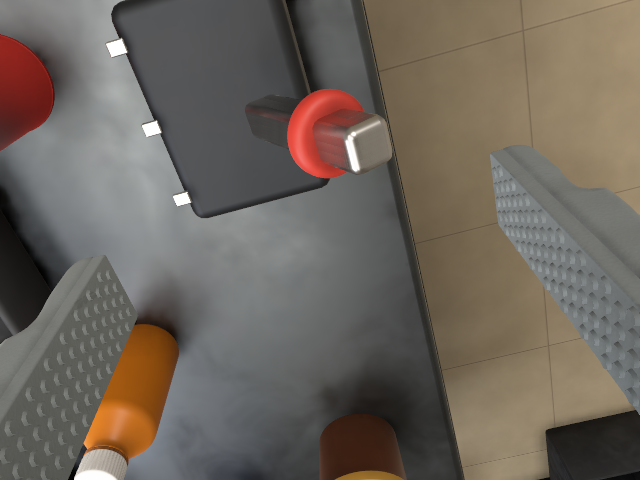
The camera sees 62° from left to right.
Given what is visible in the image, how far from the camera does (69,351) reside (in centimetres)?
11.9

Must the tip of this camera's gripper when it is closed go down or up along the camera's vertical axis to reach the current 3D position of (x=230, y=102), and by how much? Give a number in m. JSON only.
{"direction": "up", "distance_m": 0.077}

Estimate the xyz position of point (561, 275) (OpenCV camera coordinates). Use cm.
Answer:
(4.7, 0.7, 10.4)

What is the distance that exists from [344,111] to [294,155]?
25 millimetres

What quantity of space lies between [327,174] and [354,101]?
0.03 meters

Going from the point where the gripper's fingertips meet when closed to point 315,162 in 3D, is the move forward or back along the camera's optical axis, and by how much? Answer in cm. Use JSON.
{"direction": "forward", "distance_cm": 5.7}

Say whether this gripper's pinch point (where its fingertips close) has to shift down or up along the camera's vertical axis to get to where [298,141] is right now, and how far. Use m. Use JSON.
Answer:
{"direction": "up", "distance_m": 0.036}

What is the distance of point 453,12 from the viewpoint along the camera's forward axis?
1.00 m

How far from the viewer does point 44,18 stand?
320 mm

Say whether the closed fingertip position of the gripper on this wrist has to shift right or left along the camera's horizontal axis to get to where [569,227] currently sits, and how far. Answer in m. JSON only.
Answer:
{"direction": "right", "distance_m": 0.051}

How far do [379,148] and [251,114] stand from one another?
8.5 centimetres

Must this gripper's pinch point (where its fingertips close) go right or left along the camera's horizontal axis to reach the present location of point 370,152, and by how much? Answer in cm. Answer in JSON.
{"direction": "right", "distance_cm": 2.2}

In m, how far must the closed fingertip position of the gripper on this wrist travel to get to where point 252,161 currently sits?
0.18

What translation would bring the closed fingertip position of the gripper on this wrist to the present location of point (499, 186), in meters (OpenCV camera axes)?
(0.049, -0.013, -0.014)

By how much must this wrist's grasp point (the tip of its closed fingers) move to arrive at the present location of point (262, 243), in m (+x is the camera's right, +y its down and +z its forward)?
(-0.038, 0.003, 0.253)

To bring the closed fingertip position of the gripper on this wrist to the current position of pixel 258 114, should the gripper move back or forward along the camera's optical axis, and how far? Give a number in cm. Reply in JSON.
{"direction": "forward", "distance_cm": 9.3}

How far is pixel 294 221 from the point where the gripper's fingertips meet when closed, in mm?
246

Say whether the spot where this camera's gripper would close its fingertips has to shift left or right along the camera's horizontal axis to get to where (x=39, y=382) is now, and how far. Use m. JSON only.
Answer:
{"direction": "left", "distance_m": 0.051}

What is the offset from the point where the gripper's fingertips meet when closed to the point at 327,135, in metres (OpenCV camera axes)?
(0.007, -0.037, 0.043)

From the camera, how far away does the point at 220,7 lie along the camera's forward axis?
27.6 cm
